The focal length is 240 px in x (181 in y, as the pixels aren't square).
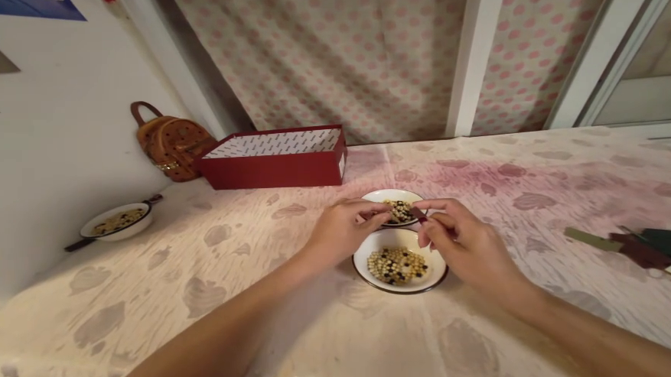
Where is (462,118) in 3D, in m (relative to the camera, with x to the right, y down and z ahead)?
(0.362, -0.266, 0.665)

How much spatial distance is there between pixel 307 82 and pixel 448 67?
412 millimetres

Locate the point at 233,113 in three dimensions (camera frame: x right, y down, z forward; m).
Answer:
(-0.398, -0.389, 0.908)

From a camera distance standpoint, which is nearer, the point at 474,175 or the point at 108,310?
the point at 108,310

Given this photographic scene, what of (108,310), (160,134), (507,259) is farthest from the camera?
(160,134)

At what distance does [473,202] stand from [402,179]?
0.491 ft

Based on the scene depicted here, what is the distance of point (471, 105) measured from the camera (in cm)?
63.2

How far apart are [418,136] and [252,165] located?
627 millimetres

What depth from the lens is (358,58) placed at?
0.643 meters

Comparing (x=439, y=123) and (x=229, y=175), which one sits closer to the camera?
(x=229, y=175)

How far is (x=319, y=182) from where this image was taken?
0.542 metres

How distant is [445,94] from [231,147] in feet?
2.231

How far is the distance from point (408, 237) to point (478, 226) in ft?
0.405

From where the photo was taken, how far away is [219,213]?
500 millimetres

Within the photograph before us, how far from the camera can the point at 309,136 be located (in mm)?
656

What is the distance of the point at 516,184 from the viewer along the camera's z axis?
46.3cm

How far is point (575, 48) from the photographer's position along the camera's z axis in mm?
570

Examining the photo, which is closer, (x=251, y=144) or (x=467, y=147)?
(x=467, y=147)

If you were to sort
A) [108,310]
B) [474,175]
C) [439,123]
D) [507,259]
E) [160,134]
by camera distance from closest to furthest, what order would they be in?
[507,259]
[108,310]
[474,175]
[160,134]
[439,123]

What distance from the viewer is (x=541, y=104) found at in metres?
0.717

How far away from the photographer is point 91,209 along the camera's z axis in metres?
0.493

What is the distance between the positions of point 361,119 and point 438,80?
0.911ft

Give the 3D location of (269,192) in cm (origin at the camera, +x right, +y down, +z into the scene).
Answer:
(-15.3, 1.1, 55.4)
